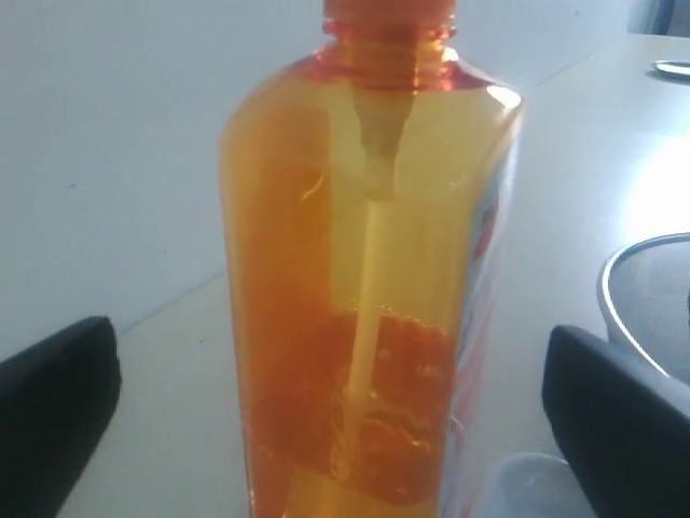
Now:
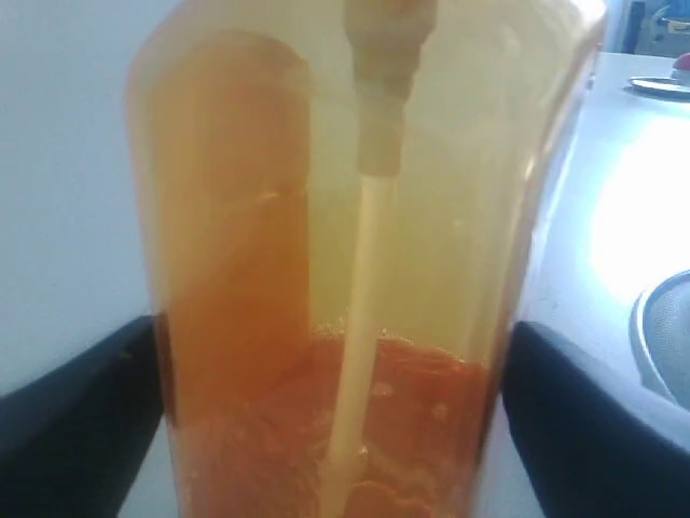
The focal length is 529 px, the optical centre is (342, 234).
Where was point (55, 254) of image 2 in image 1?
[158, 228]
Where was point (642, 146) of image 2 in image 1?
[657, 132]
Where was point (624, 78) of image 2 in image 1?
[650, 62]
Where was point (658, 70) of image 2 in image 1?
[684, 54]
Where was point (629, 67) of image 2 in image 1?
[659, 50]
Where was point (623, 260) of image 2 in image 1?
[621, 237]
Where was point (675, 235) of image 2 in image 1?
[672, 216]
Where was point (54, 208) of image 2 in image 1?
[158, 194]
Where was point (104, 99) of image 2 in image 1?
[194, 110]
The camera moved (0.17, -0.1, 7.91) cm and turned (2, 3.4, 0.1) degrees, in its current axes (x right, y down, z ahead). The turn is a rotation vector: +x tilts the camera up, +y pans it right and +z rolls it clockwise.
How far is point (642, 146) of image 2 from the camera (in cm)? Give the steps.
Same point in image 1: (657, 132)
Lens distortion: small
Corrected for the turn = (657, 132) rotated by (-2, -3.4, -0.1) degrees = (614, 154)
Parallax in x = 614 − 642 = -28 px
Pixels from centre = 614 − 342 = 272 px
Depth = (focal length × move right − pixels from centre × move ahead) ÷ parallax = (529 × 0.17 − 272 × 7.91) ÷ (-28) = (89.93 − 2151.52) ÷ (-28) = -2061.59 ÷ (-28) = 73.6 cm
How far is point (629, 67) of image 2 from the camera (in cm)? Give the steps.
Same point in image 1: (659, 50)
Lens distortion: small
Corrected for the turn = (659, 50) rotated by (-2, -3.4, -0.1) degrees = (614, 76)
Parallax in x = 614 − 629 = -15 px
Pixels from centre = 614 − 342 = 272 px
Depth = (focal length × move right − pixels from centre × move ahead) ÷ parallax = (529 × 0.17 − 272 × 7.91) ÷ (-15) = (89.93 − 2151.52) ÷ (-15) = -2061.59 ÷ (-15) = 137.4 cm
